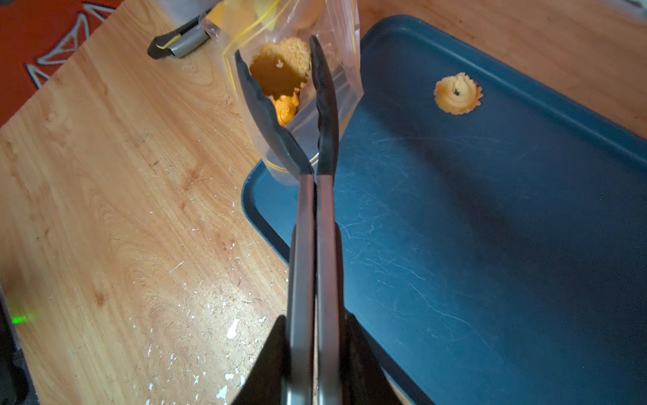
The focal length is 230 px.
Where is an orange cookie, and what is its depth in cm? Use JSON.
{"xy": [457, 91], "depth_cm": 22.5}
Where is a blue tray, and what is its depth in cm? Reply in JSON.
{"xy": [493, 204], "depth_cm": 20.3}
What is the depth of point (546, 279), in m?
0.185
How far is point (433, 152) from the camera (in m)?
0.222
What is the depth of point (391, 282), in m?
0.207
